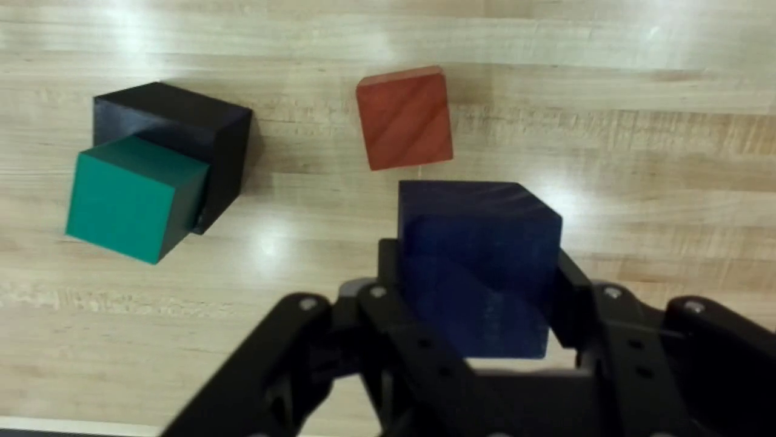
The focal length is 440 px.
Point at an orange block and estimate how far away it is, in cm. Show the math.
Pixel: (402, 98)
Endpoints: (398, 72), (413, 164)
Apparent span = √((413 - 398)² + (164 - 72)²) = 93 px
Actual span ≈ 5.1 cm
Depth = focal length · actual span / apparent span = 440 · 5.1 / 93 = 24.1 cm
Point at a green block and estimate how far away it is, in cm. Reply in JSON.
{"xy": [138, 184], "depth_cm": 20.7}
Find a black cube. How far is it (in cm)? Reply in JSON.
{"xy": [179, 119], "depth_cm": 24.5}
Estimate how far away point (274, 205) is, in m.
0.33
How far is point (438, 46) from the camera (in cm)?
28.1
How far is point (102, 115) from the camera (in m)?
0.24
